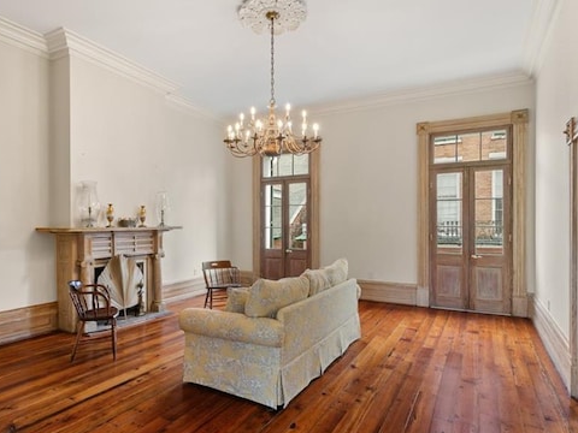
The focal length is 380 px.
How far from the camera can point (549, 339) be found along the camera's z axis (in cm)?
435

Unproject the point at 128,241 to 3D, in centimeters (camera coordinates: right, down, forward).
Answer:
(-232, 36, 525)

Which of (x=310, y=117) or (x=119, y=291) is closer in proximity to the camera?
(x=119, y=291)

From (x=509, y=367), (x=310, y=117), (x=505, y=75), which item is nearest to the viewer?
(x=509, y=367)

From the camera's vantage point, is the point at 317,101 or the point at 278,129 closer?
the point at 278,129

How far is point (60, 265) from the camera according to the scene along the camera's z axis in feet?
15.3

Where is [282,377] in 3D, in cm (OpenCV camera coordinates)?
(-6, 124, 289)

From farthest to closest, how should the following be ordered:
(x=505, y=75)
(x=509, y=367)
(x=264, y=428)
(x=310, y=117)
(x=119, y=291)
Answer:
(x=310, y=117) > (x=505, y=75) > (x=119, y=291) > (x=509, y=367) > (x=264, y=428)

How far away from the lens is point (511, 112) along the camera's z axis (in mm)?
6118

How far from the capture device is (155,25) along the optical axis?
429 cm

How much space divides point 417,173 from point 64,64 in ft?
18.1

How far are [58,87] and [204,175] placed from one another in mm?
3155

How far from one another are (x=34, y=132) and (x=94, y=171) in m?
0.83

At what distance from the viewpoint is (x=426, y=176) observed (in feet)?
21.5

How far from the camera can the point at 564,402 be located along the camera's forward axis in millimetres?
3185

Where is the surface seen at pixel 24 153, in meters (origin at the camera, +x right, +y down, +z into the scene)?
(-3.26, -0.78, 4.41)

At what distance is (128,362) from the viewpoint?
3694mm

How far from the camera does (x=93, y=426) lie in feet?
8.17

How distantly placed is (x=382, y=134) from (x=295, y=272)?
10.0ft

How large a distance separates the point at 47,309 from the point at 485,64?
682 cm

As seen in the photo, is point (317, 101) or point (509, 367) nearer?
point (509, 367)

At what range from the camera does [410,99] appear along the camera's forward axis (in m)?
6.75

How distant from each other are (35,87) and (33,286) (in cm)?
252
